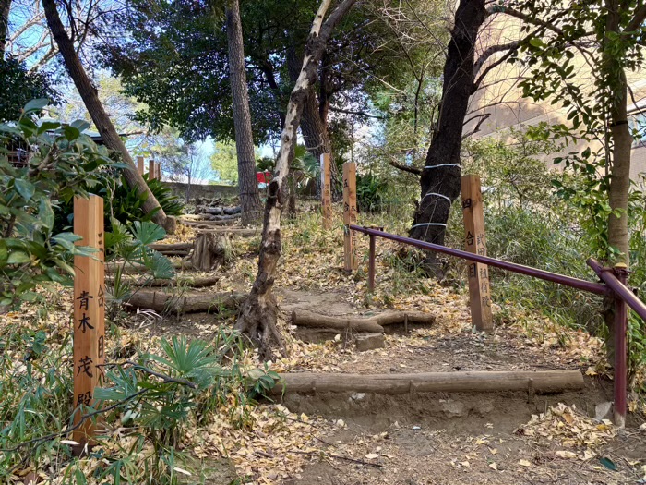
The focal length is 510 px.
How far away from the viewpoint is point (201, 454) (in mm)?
2445

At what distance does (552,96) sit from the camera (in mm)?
10062

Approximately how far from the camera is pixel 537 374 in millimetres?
2986

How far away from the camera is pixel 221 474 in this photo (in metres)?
2.34

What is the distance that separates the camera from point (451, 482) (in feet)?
7.72

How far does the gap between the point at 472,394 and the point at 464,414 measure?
0.13 metres

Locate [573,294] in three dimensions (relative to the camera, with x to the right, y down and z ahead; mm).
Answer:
(2115, 436, 4332)

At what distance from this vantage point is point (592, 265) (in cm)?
269

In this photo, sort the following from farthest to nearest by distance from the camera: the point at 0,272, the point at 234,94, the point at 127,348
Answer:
the point at 234,94 > the point at 127,348 > the point at 0,272

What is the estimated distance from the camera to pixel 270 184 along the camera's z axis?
13.1ft

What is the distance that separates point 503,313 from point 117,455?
318 cm

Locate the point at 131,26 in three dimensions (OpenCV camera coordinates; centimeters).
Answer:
(-390, -439, 1044)

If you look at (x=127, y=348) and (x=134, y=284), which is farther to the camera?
(x=134, y=284)

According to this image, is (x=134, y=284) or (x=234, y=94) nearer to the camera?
(x=134, y=284)

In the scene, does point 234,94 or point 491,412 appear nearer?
point 491,412

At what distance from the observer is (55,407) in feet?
8.25

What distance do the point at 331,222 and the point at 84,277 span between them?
18.1 feet

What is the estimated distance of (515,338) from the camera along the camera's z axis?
12.8 feet

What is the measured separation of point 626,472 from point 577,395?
60 centimetres

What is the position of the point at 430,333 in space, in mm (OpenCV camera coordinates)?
(890, 757, 4250)

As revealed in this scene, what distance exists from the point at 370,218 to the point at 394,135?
1.57 m

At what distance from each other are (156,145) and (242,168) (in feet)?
80.6

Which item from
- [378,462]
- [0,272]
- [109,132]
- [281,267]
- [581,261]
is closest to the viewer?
[0,272]
